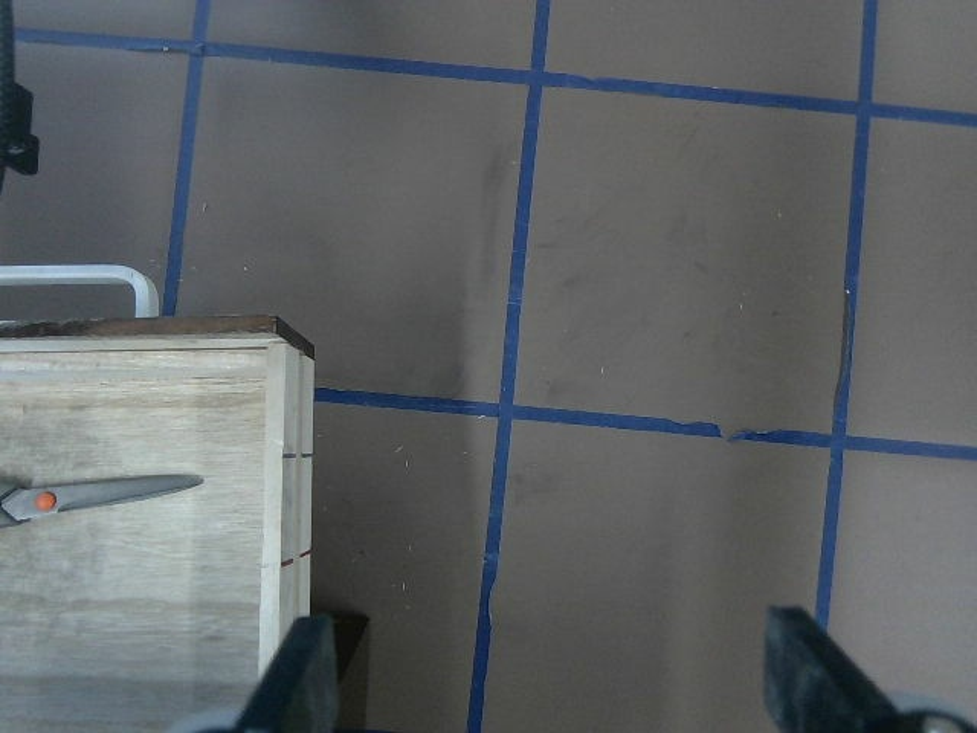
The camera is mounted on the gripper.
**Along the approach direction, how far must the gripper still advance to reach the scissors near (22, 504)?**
About 0.216 metres.

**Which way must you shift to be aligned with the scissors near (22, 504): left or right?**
Left for the scissors near (22, 504).

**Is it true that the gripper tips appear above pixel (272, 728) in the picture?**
Yes.

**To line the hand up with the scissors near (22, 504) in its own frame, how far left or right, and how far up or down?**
You'd move 0.268 metres to the left and 0.039 metres down.

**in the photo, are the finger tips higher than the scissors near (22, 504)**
No.

